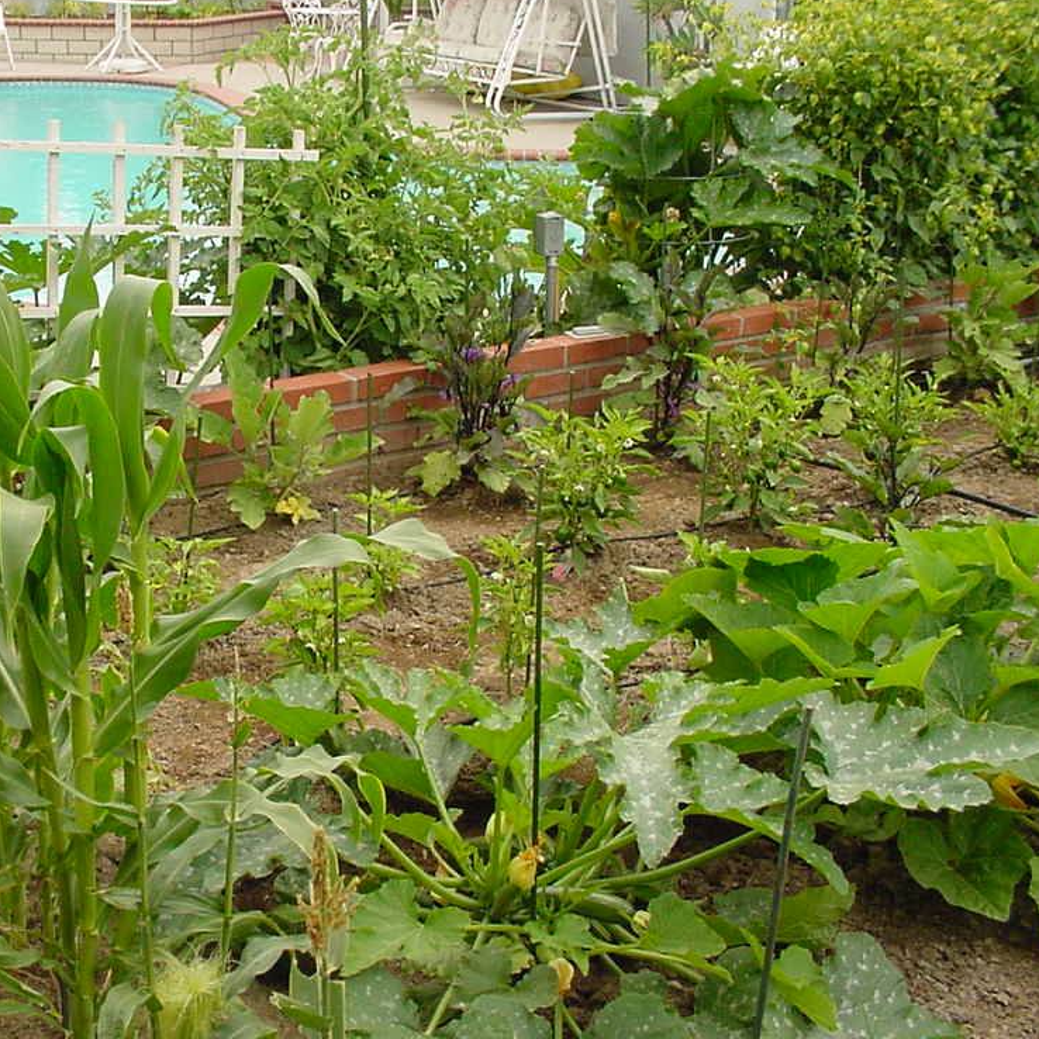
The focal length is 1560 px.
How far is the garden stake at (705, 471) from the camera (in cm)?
321.5
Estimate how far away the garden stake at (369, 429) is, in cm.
318.7
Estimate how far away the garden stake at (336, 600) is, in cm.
220.7
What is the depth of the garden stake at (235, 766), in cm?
152.1
